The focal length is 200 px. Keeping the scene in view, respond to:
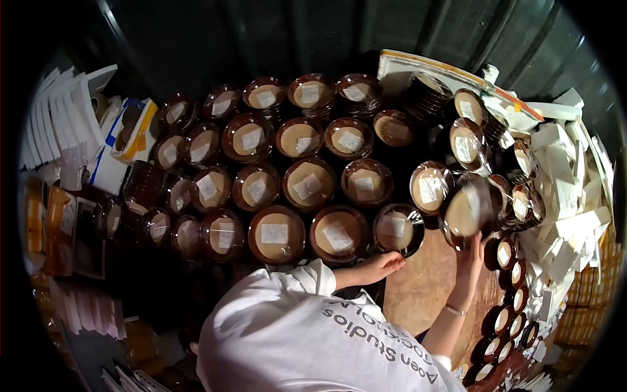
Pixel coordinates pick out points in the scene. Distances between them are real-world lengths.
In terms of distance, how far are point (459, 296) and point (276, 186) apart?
1.678 feet

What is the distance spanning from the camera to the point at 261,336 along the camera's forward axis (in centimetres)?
14.5

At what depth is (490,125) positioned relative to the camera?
47.7 cm

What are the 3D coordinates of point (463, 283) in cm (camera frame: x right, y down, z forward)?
(27.7, 16.9, 29.9)

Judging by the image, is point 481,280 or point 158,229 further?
point 481,280

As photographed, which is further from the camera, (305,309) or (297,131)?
(297,131)

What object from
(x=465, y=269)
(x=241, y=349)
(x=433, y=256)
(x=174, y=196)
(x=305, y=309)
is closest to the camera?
(x=241, y=349)

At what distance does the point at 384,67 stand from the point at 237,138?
20.33 inches

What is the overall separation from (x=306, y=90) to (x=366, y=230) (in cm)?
45.0

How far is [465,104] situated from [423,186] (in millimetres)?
331

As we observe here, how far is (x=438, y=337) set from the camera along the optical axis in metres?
0.29

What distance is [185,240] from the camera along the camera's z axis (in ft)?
1.65

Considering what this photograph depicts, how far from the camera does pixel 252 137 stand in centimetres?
52.6

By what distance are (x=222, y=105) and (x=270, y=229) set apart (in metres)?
0.44

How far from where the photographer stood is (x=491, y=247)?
639 millimetres

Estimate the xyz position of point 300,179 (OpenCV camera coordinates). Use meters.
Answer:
(-0.065, -0.052, 0.552)

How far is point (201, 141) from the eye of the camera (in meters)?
0.52

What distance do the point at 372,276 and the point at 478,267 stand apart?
22.4 centimetres

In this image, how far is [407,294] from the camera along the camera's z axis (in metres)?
0.62

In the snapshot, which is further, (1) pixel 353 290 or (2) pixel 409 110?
(2) pixel 409 110

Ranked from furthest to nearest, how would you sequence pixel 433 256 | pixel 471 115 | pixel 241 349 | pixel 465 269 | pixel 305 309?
pixel 433 256, pixel 471 115, pixel 465 269, pixel 305 309, pixel 241 349

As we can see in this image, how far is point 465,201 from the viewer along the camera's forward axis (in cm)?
30.9

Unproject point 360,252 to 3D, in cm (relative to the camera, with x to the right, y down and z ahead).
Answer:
(8.7, 13.0, 46.1)
